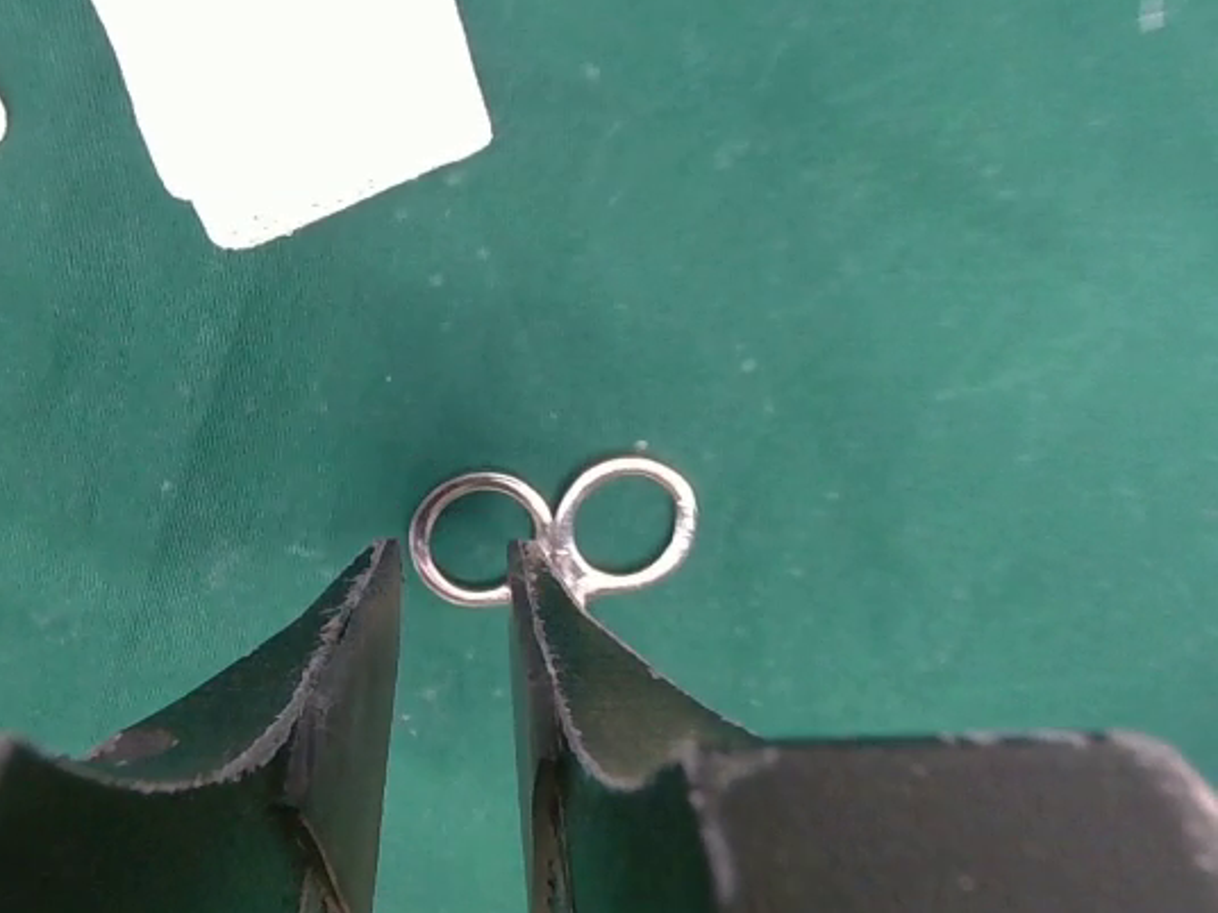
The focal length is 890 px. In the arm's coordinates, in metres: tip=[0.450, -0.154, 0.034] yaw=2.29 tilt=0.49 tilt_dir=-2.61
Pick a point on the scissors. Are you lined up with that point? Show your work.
Scissors: pixel (553, 525)
Spot straight below the gripper: (451, 512)
Offset right in the image ≈ 0.019 m
Offset up in the image ≈ -0.004 m
Image right, in the arm's axes = (cos(yaw), sin(yaw)) = (cos(2.29), sin(2.29)) = (-0.659, 0.752)
Image up, in the arm's axes = (-sin(yaw), cos(yaw)) = (-0.752, -0.659)
Move = offset right × image right + offset up × image up = 0.019 × (-0.659, 0.752) + (-0.004) × (-0.752, -0.659) = (-0.010, 0.017) m
Goal = tip + move = (0.450, -0.154) + (-0.010, 0.017) = (0.440, -0.137) m
Distance to move = √((-0.010)² + 0.017²) = 0.01972 m
Lined up (within 0.02 m)? 0.01972 < 0.02, so yes
